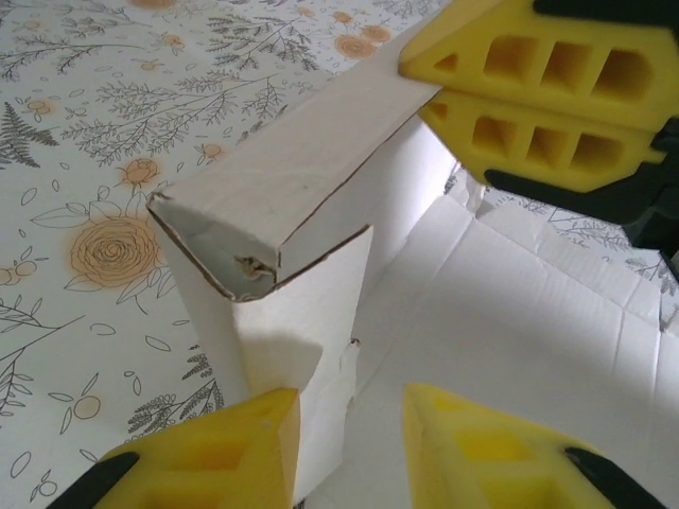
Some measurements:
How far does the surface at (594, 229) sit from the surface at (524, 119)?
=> 9.4 inches
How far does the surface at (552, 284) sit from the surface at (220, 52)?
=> 11.8 inches
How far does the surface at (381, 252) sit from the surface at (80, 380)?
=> 5.9 inches
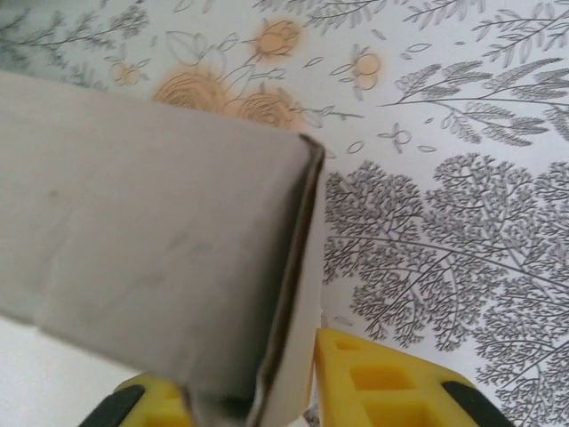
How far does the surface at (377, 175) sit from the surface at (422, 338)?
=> 2.7 inches
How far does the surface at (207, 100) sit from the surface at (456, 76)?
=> 4.5 inches
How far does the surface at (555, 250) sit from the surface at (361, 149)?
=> 3.3 inches
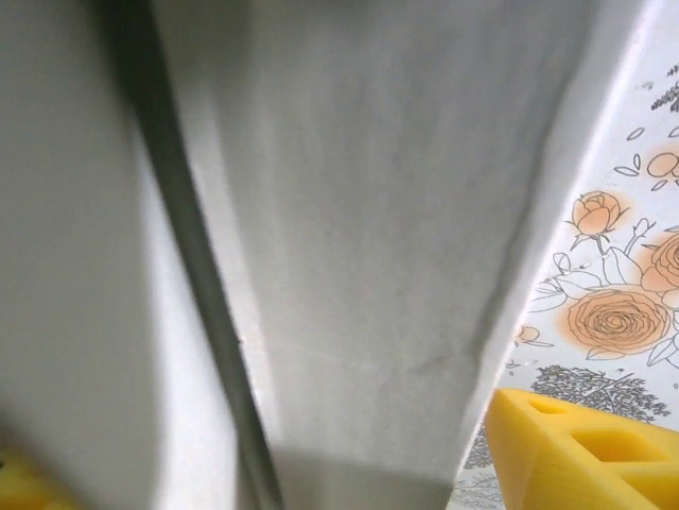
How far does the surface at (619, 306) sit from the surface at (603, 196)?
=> 2.2 inches
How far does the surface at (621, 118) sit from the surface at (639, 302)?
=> 3.2 inches
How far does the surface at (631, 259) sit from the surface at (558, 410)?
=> 4.5 inches
